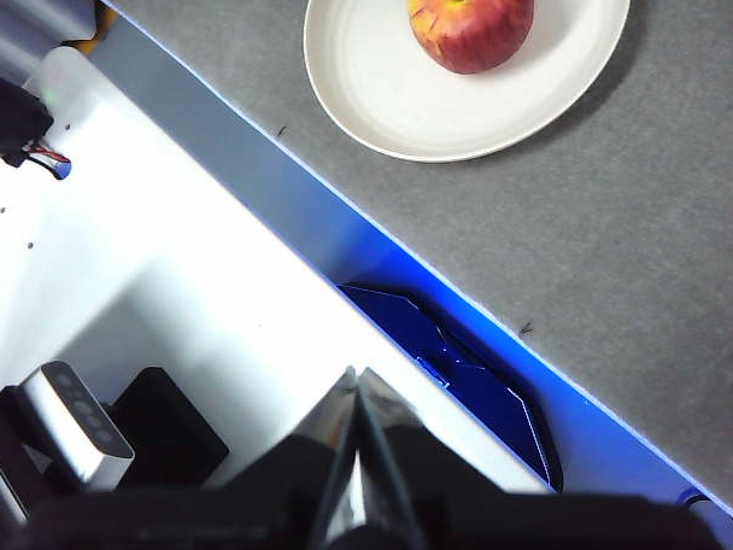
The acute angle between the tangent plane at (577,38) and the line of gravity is 66 degrees.
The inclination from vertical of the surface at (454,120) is 88 degrees.
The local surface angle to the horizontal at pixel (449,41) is 57 degrees.
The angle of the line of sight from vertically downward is 21 degrees.
